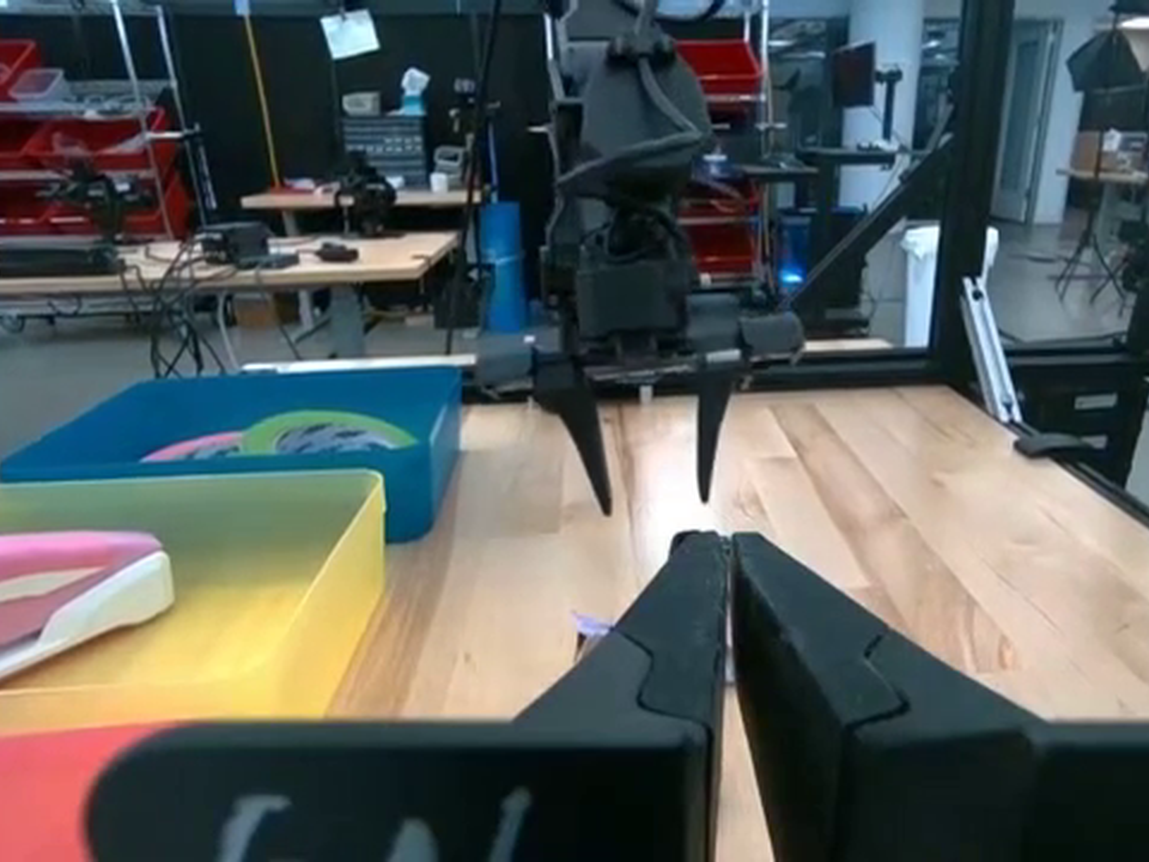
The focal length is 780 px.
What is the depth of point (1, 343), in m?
3.680
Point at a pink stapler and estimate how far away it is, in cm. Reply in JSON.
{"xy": [1, 599], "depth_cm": 35.7}
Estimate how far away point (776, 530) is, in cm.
50.0
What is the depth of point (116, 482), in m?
0.424
